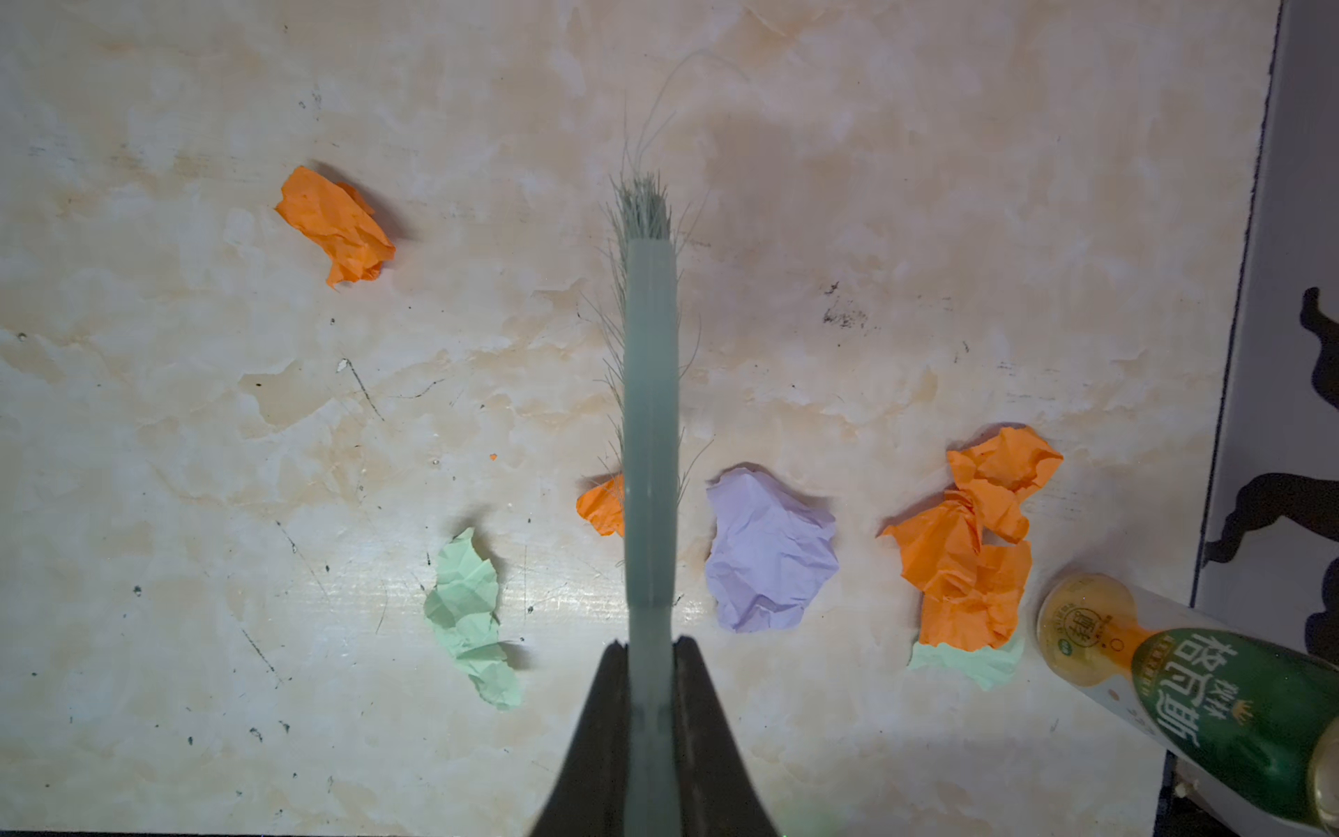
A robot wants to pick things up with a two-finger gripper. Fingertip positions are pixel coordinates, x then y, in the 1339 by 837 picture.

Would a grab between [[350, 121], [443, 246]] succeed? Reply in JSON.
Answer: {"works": false, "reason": "misses"}

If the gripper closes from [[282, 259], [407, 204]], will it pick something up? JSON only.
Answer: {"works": true}

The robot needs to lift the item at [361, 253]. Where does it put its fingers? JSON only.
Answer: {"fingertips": [[292, 258], [391, 197]]}

